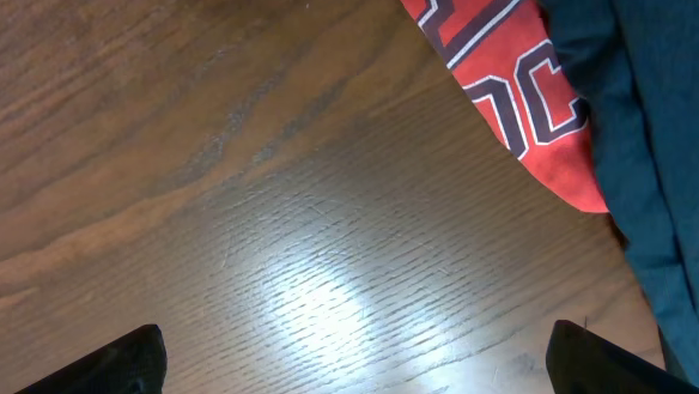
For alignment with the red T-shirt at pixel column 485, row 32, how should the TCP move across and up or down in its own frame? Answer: 60 mm right / 73 mm up
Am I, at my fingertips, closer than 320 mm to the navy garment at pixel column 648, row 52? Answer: yes
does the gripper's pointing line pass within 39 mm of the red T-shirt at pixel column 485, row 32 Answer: no
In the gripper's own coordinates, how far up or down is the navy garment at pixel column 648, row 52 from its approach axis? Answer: 66 mm up
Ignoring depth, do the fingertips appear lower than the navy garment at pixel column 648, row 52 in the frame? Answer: yes
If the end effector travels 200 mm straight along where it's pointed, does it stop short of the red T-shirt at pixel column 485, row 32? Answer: no
